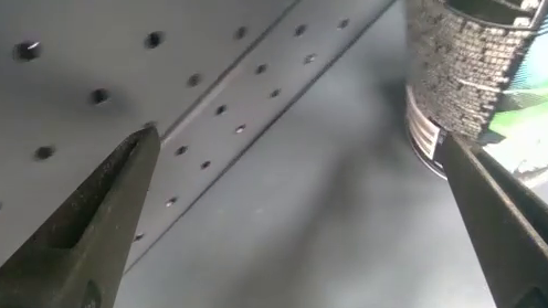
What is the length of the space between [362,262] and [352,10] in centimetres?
11.9

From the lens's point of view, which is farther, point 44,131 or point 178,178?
point 178,178

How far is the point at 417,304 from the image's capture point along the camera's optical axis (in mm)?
154

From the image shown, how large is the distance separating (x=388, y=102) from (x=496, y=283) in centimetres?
10.8

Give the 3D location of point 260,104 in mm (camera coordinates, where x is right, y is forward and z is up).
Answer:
(-7, 177, 24)

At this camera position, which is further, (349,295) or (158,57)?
(349,295)

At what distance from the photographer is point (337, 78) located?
0.20 m

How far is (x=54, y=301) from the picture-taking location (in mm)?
67

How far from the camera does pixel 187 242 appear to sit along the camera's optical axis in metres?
0.19

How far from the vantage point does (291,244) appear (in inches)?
6.93

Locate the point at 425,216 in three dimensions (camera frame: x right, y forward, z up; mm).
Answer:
(69, 164, -29)

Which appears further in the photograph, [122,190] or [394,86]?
[394,86]

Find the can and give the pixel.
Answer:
[481, 49]

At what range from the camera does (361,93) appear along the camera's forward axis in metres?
0.19

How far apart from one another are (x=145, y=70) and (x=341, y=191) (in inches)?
4.18

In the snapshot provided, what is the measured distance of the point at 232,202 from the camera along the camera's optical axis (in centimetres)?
19.0

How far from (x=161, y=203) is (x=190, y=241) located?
1.10 inches

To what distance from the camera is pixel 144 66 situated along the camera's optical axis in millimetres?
118
